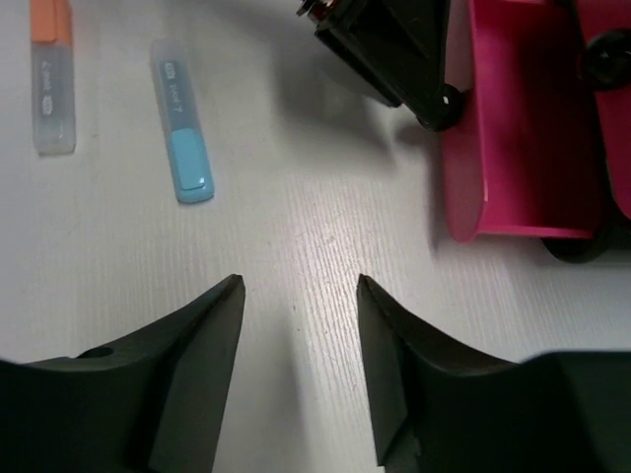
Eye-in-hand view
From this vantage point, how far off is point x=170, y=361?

75 millimetres

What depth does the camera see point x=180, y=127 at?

250 millimetres

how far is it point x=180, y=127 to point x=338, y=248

130 millimetres

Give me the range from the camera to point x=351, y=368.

242 millimetres

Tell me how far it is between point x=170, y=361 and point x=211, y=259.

176 millimetres

